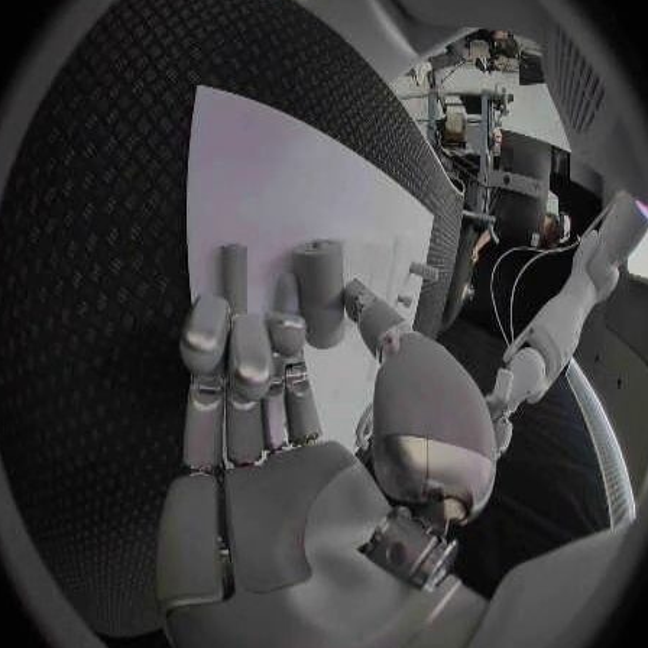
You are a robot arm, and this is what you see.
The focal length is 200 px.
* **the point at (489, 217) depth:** 80.6 centimetres.
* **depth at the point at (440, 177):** 32.3 centimetres.
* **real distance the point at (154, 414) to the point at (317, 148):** 18.6 centimetres.
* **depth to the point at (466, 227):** 108.8 centimetres.
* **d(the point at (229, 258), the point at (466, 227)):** 153.6 centimetres.
